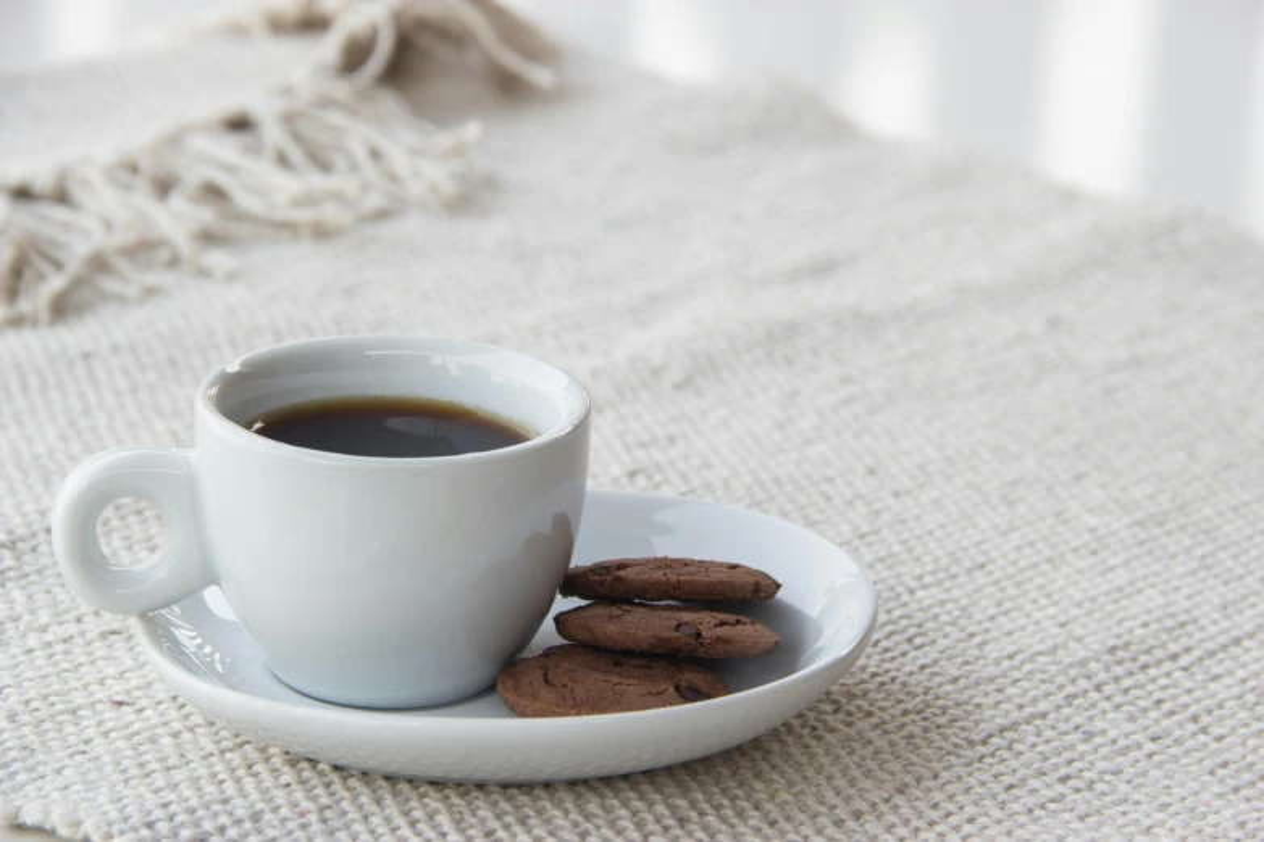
true distance the white ceramic cup at x=352, y=521 to the chocolate cookie at x=601, y=683 - 58 mm
the black coffee distance to camera - 479 mm
the white saucer maximum length - 134 mm
size winner the white ceramic cup or the chocolate cookie at x=601, y=683 - the white ceramic cup
the black coffee size along longest axis - 60 mm
the coffee cup handle width across - 29 mm
longest extent of the cup rim - 80 mm
the white ceramic cup physical width - 74 mm
